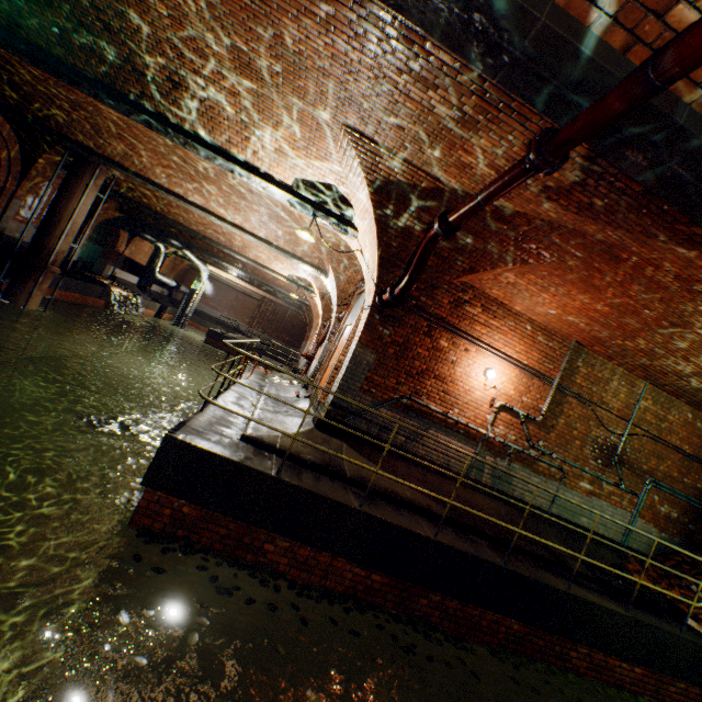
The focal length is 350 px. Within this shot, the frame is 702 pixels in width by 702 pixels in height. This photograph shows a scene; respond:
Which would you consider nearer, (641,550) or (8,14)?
(8,14)

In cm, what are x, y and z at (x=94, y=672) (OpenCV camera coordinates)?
(-319, 401, 437)

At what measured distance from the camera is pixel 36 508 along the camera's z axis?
955cm

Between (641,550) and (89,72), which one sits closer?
(89,72)

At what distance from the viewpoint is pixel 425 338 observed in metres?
7.40

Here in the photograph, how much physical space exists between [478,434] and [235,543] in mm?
5349

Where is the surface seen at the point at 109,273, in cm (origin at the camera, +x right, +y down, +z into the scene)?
(-1657, -530, 2405)

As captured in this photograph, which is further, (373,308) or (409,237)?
(373,308)

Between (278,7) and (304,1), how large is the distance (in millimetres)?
436

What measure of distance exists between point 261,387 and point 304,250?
4.61 metres

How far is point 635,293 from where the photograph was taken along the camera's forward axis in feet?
18.7

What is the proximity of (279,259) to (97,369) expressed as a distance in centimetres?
1475

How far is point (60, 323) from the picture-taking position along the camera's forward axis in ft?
58.6

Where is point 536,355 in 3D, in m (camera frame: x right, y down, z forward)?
(4.18, 0.11, 7.90)

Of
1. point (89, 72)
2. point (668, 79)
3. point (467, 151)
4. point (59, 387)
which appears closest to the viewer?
point (668, 79)

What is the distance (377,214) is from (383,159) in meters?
0.97

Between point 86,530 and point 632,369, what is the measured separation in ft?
46.5

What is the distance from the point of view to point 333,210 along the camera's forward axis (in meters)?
7.02

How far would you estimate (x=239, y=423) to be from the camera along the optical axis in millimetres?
6203

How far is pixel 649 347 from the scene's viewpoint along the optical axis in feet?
23.4

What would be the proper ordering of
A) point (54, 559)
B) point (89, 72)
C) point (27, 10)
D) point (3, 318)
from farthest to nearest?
point (3, 318) > point (54, 559) > point (89, 72) > point (27, 10)

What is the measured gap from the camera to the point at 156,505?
444 cm

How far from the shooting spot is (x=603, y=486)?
8.33 meters
